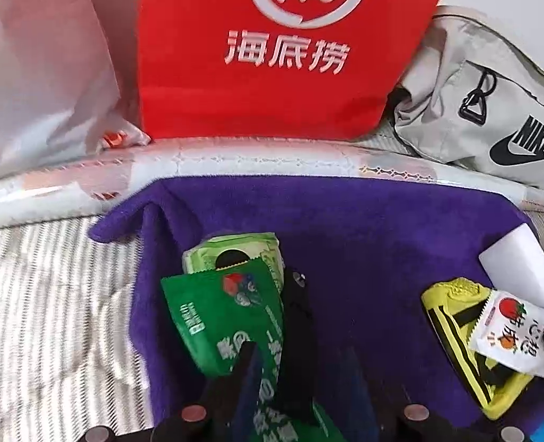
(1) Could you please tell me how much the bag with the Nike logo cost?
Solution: I'm sorry, but I can't tell what the bag cost from a photo.
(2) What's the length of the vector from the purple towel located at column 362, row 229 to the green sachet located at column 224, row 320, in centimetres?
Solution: 13.5cm
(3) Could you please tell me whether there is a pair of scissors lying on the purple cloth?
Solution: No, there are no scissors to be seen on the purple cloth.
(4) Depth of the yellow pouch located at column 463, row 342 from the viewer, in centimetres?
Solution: 17.6cm
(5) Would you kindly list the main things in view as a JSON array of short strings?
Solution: ["red bag with white Chinese characters", "pale Nike bag", "purple cloth", "green packets", "black object", "yellow and black packet", "small white packet with red pictures", "white block", "whitish plastic bag", "striped pale fabric", "dark gripper parts"]
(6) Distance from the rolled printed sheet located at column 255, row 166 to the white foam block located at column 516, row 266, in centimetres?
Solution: 21.3cm
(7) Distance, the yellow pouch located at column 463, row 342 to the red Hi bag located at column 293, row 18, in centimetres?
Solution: 25.4cm
